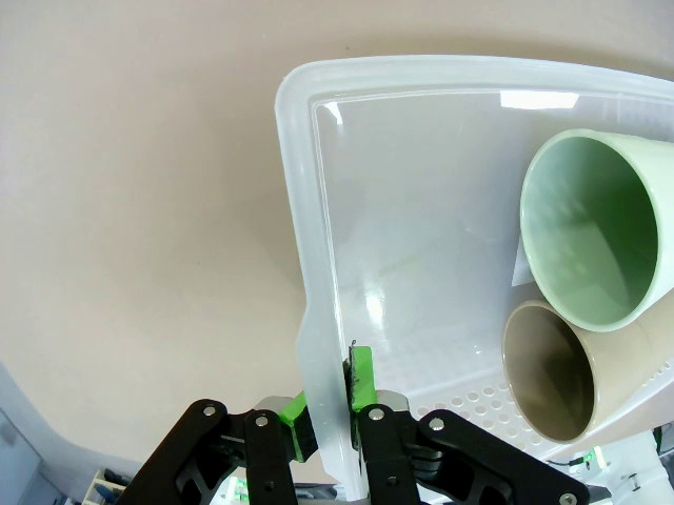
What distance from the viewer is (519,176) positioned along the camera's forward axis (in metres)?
0.192

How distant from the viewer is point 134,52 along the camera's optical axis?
18.1cm

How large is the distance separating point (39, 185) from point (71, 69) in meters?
0.096

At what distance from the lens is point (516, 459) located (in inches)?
3.13

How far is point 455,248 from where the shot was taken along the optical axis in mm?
206

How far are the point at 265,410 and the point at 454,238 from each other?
140 millimetres

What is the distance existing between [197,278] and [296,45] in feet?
0.549

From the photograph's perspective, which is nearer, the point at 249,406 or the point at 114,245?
the point at 114,245

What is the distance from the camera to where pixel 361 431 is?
0.313 feet

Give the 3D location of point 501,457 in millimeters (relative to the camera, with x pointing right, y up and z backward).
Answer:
(42, -50, -81)

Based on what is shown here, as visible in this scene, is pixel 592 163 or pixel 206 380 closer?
pixel 592 163

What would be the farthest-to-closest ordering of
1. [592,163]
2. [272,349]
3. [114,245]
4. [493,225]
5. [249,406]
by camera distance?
[249,406], [272,349], [114,245], [493,225], [592,163]

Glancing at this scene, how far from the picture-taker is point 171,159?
21.5 cm

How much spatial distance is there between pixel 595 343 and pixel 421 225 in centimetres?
10.7

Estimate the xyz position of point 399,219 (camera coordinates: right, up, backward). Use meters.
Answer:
(0.032, 0.019, -0.192)

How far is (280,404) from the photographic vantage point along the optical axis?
0.385ft

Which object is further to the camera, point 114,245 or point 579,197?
point 114,245

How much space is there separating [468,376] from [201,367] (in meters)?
0.214

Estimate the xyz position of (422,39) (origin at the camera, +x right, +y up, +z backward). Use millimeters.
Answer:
(45, 115, -176)

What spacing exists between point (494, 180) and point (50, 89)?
28.9cm

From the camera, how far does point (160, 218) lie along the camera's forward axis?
0.772 ft

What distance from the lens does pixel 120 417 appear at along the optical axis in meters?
0.360

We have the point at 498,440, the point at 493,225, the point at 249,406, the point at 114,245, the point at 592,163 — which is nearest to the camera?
the point at 498,440
